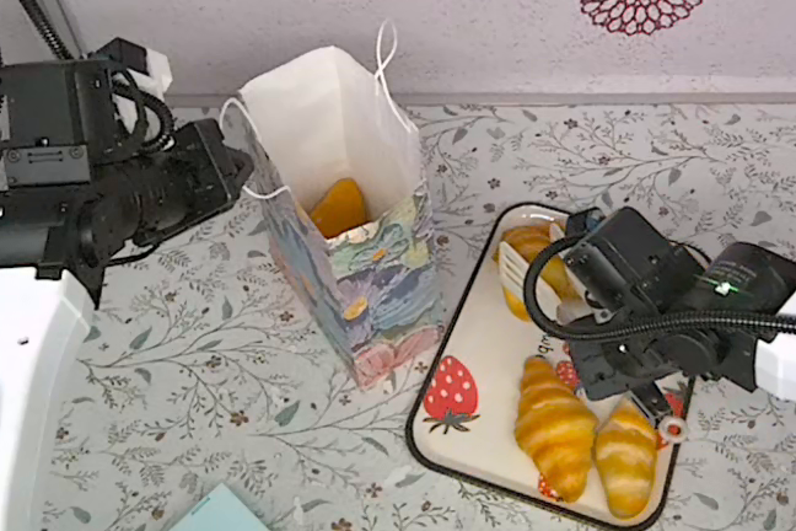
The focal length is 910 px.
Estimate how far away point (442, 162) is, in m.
1.18
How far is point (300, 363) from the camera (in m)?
0.99
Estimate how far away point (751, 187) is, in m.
1.15
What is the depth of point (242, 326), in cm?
102.4
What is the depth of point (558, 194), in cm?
114.4
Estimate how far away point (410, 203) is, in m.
0.81
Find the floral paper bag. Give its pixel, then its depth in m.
(329, 140), 1.017 m
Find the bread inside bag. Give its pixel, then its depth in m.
(344, 204), 1.042 m
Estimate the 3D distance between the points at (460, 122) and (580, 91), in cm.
18.3
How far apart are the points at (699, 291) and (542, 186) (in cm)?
59.2
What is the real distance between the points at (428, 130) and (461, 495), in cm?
49.2
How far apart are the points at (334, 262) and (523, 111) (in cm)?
51.2
